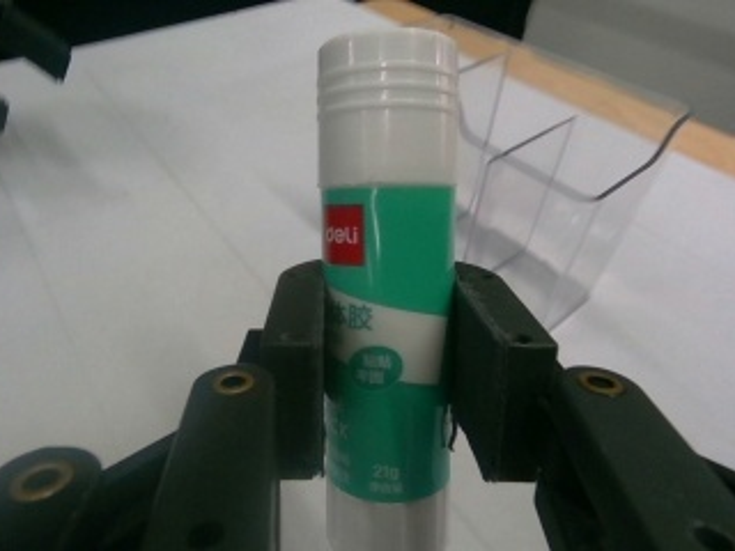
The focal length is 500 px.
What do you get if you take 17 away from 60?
43
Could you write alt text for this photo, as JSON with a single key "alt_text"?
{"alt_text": "A black gripper holds an upright green and white Deli glue stick above a white surface, with a clear plastic container behind it."}
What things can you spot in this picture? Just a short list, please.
Glue stick, black gripper jaws, clear plastic container, white surface
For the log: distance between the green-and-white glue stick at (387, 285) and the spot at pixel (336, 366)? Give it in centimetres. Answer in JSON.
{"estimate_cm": 1.9}
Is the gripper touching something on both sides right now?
Yes, it is
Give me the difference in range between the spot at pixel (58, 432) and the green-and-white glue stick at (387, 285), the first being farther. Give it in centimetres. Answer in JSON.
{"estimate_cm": 10.8}
